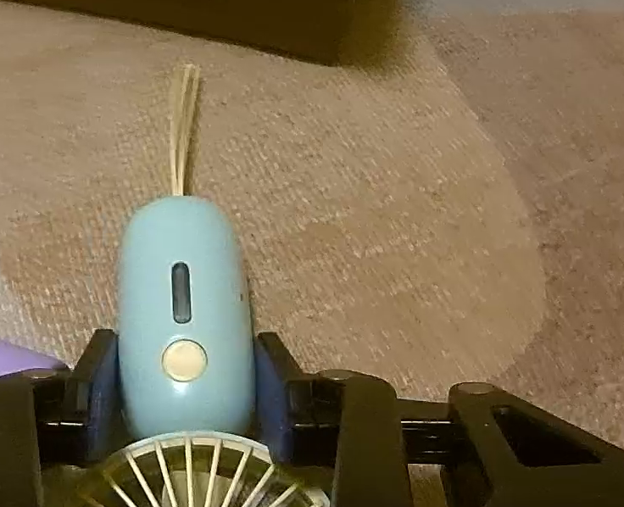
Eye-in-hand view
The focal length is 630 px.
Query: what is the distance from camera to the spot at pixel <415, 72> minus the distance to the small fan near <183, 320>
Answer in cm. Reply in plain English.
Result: 10.9 cm more distance.
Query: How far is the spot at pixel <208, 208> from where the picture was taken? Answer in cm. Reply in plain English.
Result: I'd estimate 14.9 cm.
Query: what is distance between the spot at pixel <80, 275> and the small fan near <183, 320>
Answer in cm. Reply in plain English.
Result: That's roughly 6.5 cm.
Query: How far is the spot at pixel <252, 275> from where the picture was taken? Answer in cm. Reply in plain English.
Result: Looks like 18.6 cm.
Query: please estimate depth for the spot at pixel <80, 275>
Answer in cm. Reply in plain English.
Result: Looks like 17.8 cm.
